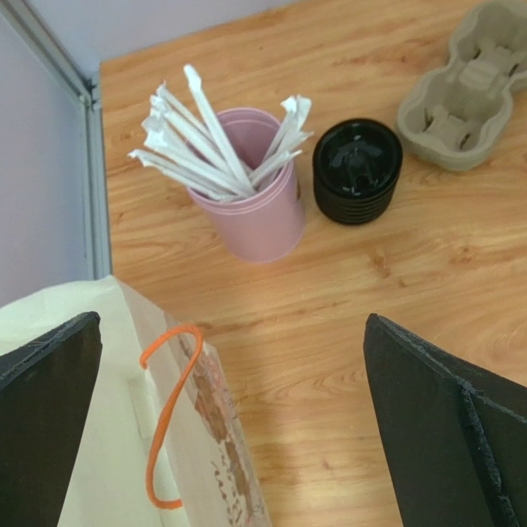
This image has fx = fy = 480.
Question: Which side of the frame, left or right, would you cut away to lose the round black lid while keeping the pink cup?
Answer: Right

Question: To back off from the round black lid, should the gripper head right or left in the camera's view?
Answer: Left

